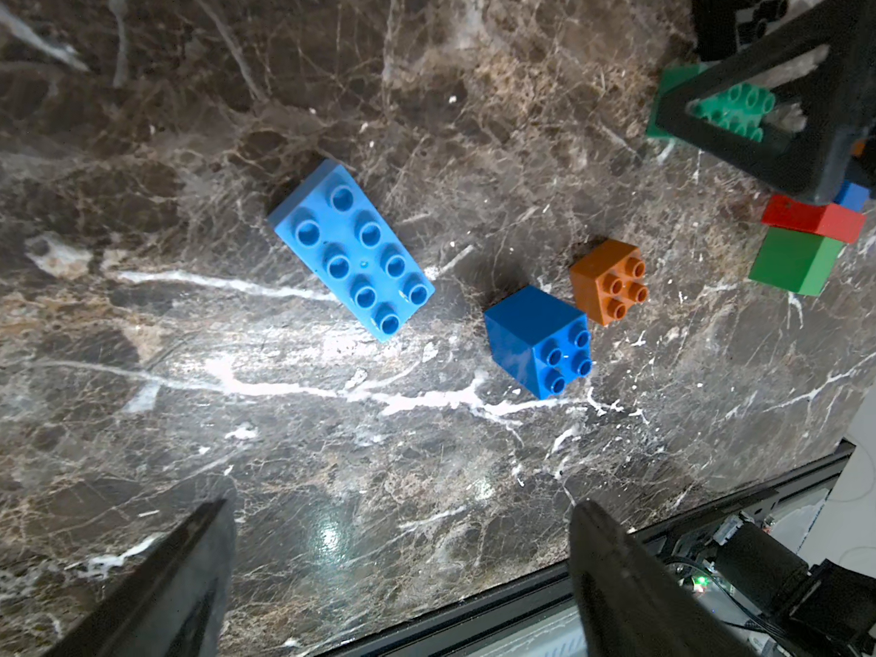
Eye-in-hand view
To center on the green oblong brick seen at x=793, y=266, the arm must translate right.
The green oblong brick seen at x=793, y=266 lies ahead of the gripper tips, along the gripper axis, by 20.2 centimetres.
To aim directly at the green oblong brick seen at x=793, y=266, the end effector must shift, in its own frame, down.
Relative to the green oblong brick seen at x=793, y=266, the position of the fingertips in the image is lower.
